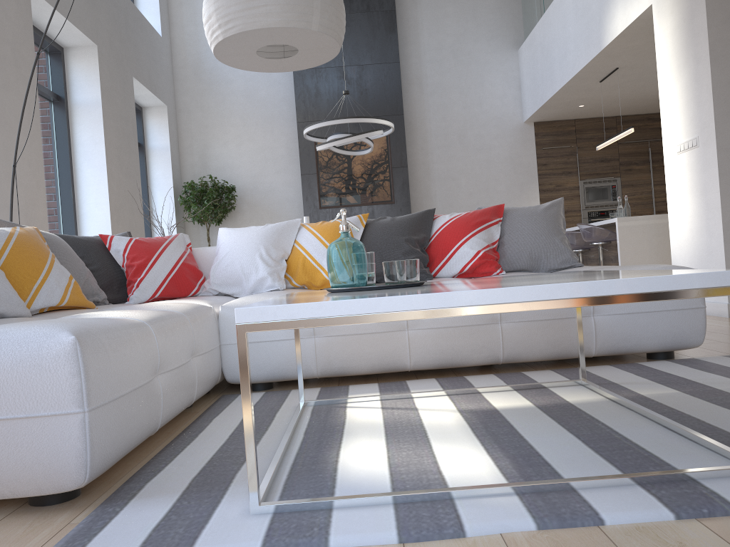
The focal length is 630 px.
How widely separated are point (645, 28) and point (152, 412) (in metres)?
5.60

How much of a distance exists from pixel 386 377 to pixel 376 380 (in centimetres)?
9

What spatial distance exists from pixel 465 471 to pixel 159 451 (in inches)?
37.6

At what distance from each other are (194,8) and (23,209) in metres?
5.55

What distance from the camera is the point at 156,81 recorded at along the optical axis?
8.29 meters

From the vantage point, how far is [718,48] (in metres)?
4.37

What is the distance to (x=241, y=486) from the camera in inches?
59.5

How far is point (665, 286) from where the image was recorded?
132cm

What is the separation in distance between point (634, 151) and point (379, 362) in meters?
7.78

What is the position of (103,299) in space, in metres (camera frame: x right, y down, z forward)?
(-1.28, 0.13, 3.09)

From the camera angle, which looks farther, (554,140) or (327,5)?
(554,140)

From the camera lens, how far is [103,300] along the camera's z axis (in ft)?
10.1

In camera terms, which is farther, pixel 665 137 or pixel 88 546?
pixel 665 137

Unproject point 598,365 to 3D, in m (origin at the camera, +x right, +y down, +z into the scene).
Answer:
(1.06, 0.42, 2.88)

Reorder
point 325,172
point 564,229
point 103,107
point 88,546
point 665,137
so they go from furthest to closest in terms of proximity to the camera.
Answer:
point 325,172, point 103,107, point 665,137, point 564,229, point 88,546

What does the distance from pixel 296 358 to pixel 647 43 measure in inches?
212

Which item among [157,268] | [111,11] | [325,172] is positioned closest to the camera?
[157,268]

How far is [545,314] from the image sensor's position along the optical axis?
2.78 m

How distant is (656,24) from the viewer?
16.7 ft

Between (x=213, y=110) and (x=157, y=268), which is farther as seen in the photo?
(x=213, y=110)

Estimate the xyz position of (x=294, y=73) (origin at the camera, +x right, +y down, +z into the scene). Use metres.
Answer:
(-0.98, -2.79, 8.83)

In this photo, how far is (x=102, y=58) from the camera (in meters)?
6.50

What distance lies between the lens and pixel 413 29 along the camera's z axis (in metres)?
9.16
